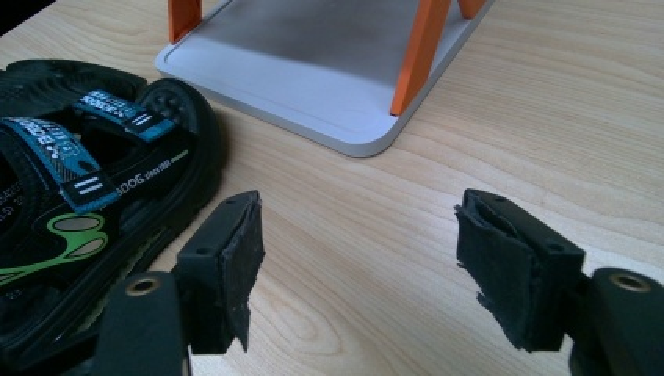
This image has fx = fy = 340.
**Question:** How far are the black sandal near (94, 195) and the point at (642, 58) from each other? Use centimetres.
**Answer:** Approximately 32.1 centimeters.

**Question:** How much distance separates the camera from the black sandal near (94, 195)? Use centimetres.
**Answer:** Approximately 15.9 centimeters.

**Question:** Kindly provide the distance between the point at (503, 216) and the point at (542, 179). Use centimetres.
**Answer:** Approximately 12.3 centimeters.

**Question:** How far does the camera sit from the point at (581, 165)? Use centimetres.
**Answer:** Approximately 18.2 centimeters.

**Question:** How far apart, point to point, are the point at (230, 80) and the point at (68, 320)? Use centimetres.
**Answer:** Approximately 19.0 centimeters.

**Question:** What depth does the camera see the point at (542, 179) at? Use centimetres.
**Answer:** Approximately 18.2 centimeters.

